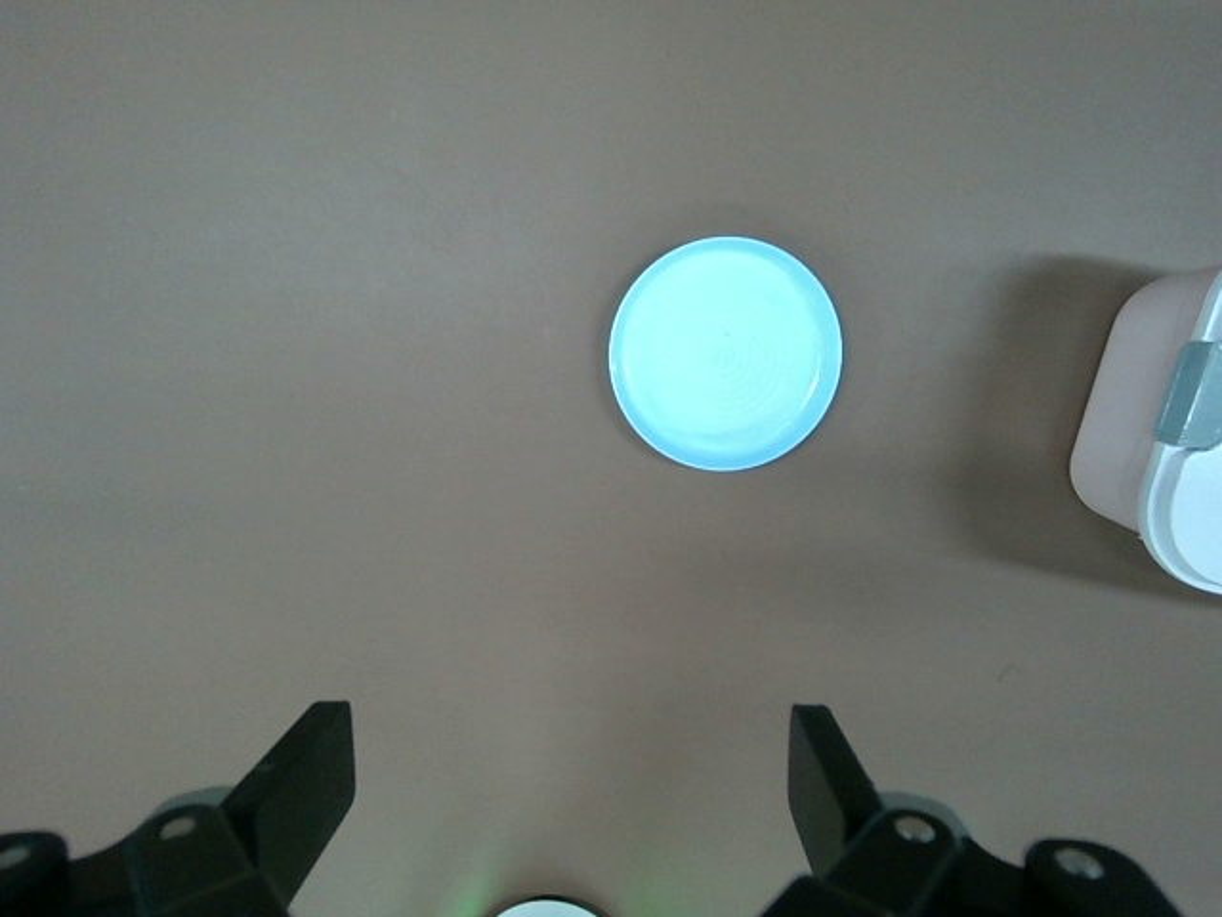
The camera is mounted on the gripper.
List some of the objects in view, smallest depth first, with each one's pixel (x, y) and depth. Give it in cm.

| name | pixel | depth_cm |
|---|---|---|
| white plastic container | [1146, 457] | 49.5 |
| light blue round lid | [726, 352] | 60.5 |

